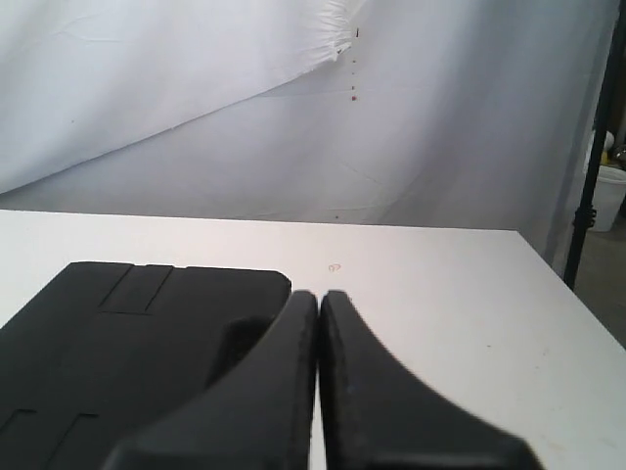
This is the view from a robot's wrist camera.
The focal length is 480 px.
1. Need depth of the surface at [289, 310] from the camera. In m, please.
0.101 m
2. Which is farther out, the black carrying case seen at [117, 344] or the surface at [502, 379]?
The surface at [502, 379]
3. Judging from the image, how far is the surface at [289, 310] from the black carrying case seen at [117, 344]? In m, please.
0.298 m
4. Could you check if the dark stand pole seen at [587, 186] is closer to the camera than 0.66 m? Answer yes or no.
No
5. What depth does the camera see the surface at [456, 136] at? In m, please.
0.959 m
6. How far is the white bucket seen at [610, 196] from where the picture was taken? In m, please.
2.424 m
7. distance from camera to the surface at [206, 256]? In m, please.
0.605 m
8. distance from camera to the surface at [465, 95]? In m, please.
0.931 m
